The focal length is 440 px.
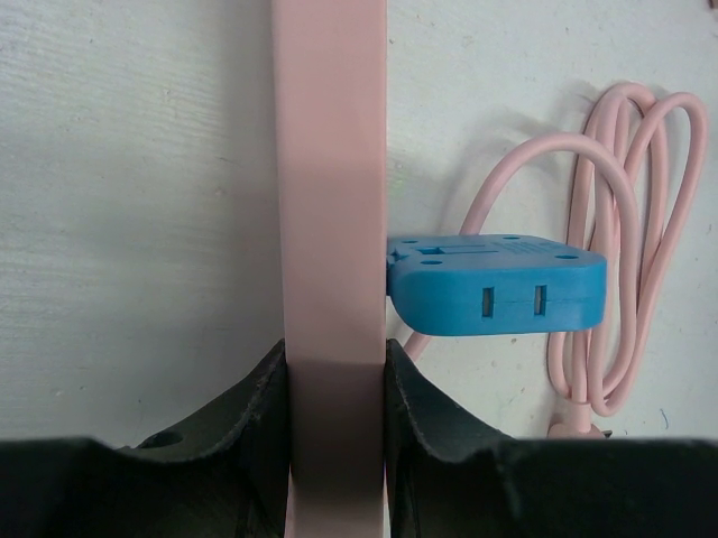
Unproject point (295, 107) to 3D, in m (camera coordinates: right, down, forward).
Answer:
(-0.017, -0.039, 0.102)

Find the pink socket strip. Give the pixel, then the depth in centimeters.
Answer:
[331,213], 10.7 centimeters

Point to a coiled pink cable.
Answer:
(611,235)

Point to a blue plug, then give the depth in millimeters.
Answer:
(495, 286), 102 millimeters

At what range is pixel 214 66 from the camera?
0.128 metres

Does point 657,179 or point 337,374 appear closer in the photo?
point 337,374

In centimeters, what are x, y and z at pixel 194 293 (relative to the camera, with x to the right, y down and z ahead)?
(-5.5, 0.7, 13.9)

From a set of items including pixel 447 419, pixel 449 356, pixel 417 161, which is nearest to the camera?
pixel 447 419

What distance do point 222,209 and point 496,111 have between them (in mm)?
116

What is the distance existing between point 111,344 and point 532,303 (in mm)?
121

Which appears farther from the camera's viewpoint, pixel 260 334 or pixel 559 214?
pixel 559 214

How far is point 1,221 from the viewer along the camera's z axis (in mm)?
113

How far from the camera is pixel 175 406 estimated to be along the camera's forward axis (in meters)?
0.144

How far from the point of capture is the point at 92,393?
0.132 metres

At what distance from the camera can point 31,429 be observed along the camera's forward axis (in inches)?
4.99

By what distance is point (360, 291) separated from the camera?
4.36 inches

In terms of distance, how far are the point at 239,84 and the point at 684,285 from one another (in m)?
0.289

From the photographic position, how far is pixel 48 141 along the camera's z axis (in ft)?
0.373

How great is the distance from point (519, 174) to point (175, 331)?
0.152 metres

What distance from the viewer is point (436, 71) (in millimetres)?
162
